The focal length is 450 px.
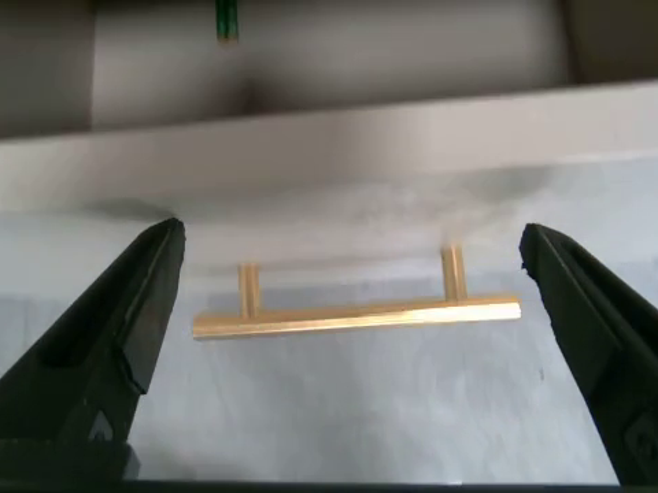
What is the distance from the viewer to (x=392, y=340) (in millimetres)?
524

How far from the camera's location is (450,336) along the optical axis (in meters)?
0.516

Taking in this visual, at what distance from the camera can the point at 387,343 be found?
0.526 metres

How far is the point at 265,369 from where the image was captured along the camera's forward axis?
558 millimetres

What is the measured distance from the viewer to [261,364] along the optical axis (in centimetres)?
55.9

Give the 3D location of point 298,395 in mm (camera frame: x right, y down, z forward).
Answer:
(-38, 181, 543)

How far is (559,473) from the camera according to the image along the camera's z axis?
1.789 feet

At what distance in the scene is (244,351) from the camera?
1.824 ft

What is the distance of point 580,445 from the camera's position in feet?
1.735

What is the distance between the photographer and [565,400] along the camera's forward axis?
51.1 centimetres
